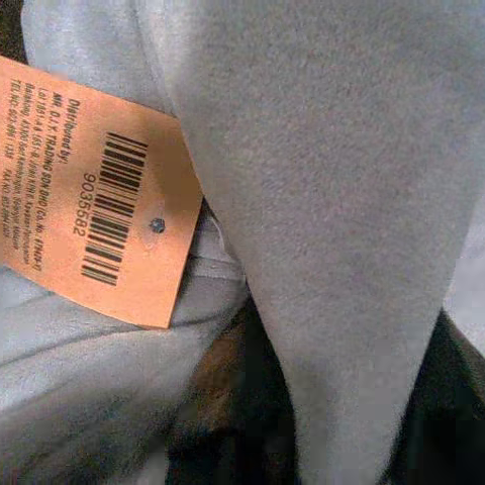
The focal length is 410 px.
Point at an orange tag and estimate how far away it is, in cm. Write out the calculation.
Location: (92, 198)
Edges: (35, 282), (103, 93)
Apparent size = sqrt((103 - 35)^2 + (282 - 93)^2) = 201 px
True size: about 4.3 cm
Distance = focal length * true size / apparent size = 410 * 4.3 / 201 = 8.8 cm
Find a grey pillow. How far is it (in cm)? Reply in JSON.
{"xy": [354, 202], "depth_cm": 5.6}
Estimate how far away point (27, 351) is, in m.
0.08
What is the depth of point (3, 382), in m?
0.07
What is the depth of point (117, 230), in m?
0.08
